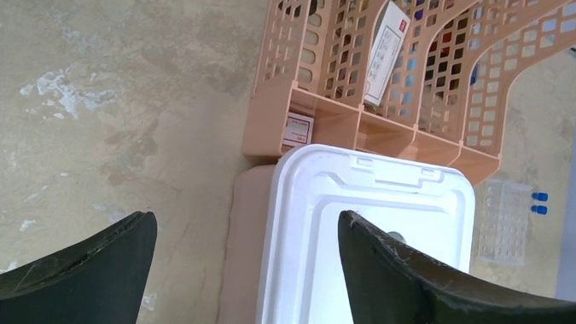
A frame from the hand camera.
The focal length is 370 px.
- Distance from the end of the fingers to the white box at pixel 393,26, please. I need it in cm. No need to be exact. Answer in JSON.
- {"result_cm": 36}
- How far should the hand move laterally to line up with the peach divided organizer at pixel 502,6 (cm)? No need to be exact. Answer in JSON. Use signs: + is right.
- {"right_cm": 29}
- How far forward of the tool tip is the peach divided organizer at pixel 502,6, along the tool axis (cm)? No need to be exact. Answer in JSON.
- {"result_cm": 33}
